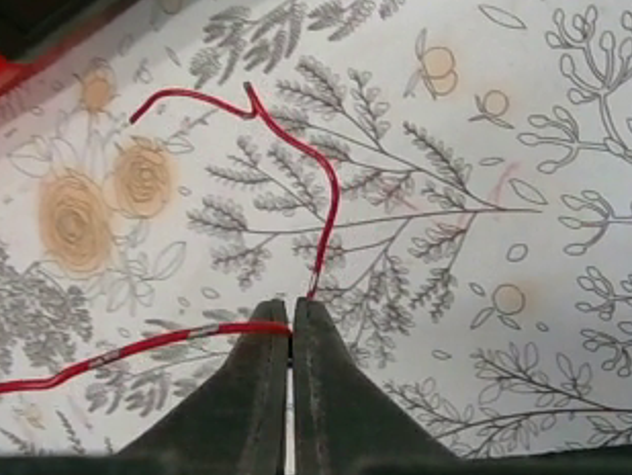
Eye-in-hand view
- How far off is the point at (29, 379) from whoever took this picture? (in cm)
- 34.4 cm
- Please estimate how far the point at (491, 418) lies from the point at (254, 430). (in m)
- 0.164 m
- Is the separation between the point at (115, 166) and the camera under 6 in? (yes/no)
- No
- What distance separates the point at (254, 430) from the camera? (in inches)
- 3.5 in
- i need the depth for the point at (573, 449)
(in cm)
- 22.7 cm
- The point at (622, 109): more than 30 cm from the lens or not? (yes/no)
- No
